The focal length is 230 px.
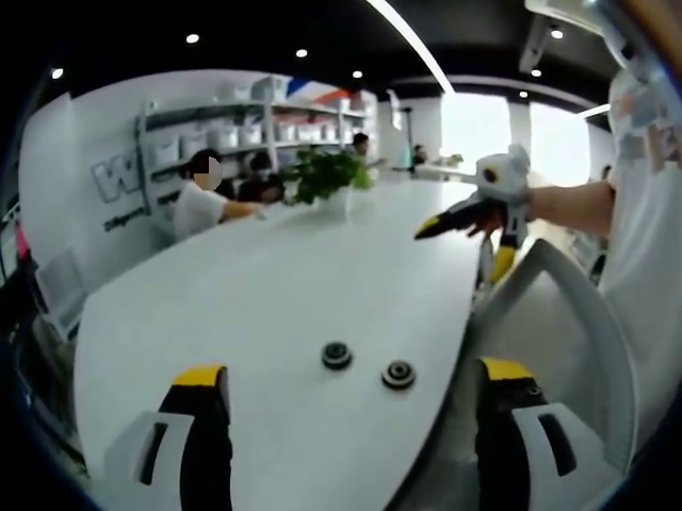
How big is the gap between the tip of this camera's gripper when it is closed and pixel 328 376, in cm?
20.0

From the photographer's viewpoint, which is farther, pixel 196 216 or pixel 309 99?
pixel 309 99

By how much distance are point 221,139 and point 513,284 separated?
235.8cm

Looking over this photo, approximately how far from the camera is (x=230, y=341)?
0.348 m

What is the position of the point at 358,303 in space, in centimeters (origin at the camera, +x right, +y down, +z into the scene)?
(2.0, 8.2, 42.7)

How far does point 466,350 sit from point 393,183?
155.9 centimetres

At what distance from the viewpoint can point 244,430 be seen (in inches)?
7.98

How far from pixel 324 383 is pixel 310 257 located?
402mm

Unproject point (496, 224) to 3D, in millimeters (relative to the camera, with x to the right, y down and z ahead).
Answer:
(227, -57, 291)

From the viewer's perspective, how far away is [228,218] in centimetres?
109.5

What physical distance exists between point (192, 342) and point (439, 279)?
0.532m

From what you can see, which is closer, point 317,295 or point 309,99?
point 317,295

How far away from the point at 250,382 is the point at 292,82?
3973mm

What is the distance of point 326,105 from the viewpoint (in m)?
3.141

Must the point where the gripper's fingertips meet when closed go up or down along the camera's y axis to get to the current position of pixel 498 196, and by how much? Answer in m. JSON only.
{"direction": "up", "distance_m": 0.148}

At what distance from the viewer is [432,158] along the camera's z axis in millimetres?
4678

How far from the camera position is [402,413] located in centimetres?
22.4

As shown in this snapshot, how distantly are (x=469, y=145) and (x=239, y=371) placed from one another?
18.264 ft

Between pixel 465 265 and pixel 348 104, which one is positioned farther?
pixel 348 104

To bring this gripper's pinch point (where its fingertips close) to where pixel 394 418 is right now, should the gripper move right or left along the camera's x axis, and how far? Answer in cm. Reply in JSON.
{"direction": "right", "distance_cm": 5.2}

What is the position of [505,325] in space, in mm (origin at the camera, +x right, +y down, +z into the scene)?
(239, 97, 273)

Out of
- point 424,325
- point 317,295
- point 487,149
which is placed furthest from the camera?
point 487,149

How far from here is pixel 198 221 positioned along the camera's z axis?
104.9 cm

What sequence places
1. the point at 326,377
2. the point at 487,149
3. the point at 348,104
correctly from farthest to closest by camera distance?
1. the point at 487,149
2. the point at 348,104
3. the point at 326,377

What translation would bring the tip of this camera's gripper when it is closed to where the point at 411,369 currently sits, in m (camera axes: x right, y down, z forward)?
(0.079, 0.083, 0.146)

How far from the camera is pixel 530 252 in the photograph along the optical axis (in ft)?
0.801

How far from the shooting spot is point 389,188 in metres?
1.463
